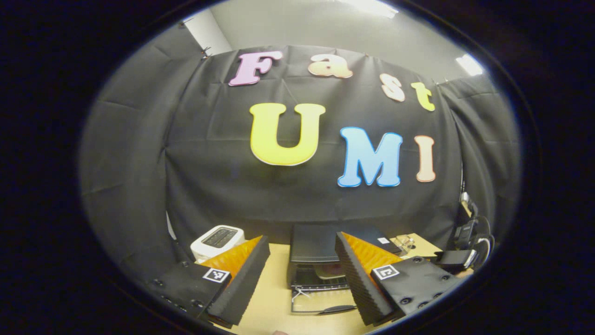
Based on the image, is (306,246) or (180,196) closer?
(306,246)

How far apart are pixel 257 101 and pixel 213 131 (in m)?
0.290

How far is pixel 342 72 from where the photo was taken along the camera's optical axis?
0.659 metres

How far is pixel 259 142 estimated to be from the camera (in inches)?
25.82

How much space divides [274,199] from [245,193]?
0.145m

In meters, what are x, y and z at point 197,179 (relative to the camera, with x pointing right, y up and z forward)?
(-0.529, -0.057, 0.656)

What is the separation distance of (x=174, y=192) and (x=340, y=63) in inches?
51.59

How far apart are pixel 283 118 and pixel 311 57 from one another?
52.5 centimetres

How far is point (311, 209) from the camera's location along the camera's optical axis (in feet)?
2.230

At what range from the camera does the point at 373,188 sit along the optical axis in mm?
673

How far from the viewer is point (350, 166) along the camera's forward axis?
0.671 metres

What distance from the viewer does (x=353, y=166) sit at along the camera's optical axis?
671 millimetres

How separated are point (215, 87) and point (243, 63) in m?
0.262

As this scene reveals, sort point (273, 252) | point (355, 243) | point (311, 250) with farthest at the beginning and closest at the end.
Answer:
point (273, 252), point (311, 250), point (355, 243)

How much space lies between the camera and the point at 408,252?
44.2 centimetres

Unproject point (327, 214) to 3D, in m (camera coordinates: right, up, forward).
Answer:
(0.145, -0.247, 0.683)

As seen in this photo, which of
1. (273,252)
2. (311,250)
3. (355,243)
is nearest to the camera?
(355,243)

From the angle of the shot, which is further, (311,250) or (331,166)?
(331,166)

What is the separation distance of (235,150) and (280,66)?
0.622 m

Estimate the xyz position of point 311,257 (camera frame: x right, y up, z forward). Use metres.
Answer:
(0.039, -0.273, 0.344)

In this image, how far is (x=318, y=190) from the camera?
2.215 ft

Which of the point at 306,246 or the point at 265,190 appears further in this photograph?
the point at 265,190

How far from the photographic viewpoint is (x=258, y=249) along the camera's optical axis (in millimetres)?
113
